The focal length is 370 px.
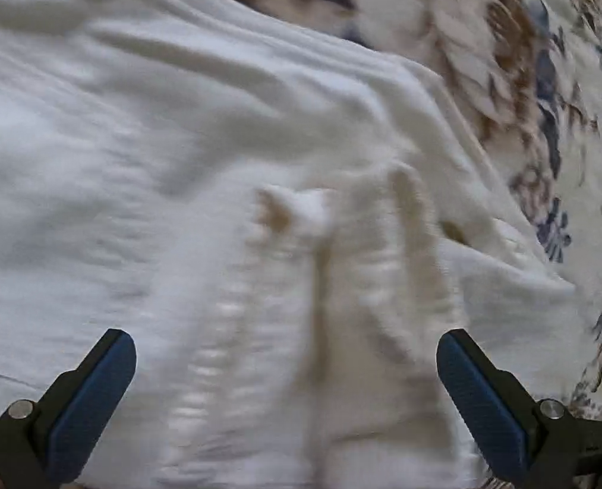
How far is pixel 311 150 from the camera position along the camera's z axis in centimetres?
15.8

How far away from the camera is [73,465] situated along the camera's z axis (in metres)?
0.061

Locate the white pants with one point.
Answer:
[93,154]

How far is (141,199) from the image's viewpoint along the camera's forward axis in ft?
0.442

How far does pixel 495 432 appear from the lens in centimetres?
7.2

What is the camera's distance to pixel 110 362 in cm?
8.9

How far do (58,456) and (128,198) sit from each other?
0.102m

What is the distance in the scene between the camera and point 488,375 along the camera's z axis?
0.083 metres

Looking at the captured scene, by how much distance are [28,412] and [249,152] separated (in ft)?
0.415

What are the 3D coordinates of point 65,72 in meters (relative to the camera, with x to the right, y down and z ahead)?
(-0.098, -0.070, 0.115)

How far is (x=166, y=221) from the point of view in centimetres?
13.9

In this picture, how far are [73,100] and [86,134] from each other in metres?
0.017

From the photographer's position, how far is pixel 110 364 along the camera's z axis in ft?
0.293

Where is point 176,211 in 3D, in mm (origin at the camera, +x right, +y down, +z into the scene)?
(-50, -13, 141)
